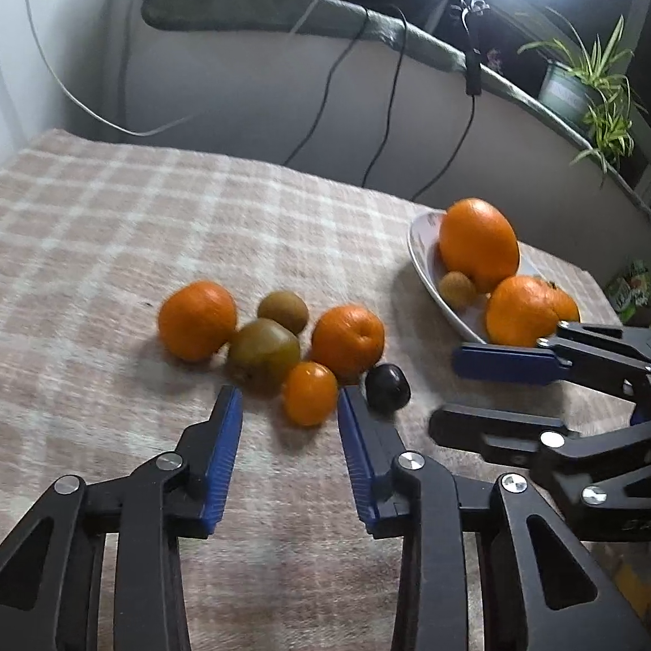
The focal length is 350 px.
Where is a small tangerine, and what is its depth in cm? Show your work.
Location: (311, 392)
Opposite edges: (304, 427), (313, 362)
Span in the image = sqrt((313 - 304)**2 + (427 - 362)**2) = 66 px
Physical span ~ 3.0 cm
Distance = focal length * physical span / span in the image = 350 * 3.0 / 66 = 15.9 cm
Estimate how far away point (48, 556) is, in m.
0.041
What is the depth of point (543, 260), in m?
0.400
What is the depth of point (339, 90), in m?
0.390
